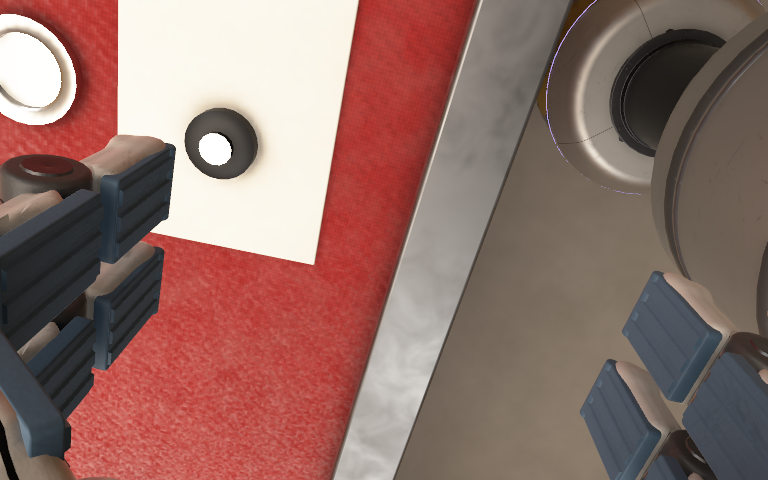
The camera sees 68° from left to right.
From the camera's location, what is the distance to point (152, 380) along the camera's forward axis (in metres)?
0.715

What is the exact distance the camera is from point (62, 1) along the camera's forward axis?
0.535 meters

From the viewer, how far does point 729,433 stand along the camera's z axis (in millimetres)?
105

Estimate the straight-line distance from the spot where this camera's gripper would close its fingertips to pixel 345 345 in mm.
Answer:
544

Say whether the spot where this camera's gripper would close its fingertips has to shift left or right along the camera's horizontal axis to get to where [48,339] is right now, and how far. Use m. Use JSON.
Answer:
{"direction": "left", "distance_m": 0.066}

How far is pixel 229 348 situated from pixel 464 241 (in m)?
0.317

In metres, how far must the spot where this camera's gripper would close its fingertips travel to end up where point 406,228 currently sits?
0.441

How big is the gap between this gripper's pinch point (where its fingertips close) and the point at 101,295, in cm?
6.9

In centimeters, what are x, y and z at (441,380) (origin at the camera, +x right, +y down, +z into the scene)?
(16.4, 40.1, 162.7)

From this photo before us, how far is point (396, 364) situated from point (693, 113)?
0.391m

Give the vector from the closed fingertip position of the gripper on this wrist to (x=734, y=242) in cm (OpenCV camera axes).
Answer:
(25.4, -1.1, 27.1)

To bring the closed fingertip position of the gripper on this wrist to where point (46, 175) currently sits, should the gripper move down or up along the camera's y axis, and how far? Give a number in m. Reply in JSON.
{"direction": "up", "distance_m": 0.024}

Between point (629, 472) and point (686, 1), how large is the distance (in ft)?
2.944

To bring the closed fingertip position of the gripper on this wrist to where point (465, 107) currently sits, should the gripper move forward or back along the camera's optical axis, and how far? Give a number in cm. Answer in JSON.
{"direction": "forward", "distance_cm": 37.9}

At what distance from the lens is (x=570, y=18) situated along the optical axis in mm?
1023

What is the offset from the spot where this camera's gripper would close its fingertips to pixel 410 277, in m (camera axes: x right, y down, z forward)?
(0.025, 0.027, 0.454)

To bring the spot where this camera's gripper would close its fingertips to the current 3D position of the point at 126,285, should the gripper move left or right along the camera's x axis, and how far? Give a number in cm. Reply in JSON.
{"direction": "left", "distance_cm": 6.1}

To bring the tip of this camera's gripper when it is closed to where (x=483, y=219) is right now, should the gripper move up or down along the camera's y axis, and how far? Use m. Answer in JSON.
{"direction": "up", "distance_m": 0.034}

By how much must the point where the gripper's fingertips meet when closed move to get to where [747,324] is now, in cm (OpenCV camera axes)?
(26.9, 5.0, 27.9)

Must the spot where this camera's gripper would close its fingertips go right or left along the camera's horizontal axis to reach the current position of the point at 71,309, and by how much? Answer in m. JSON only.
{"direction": "left", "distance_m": 0.066}
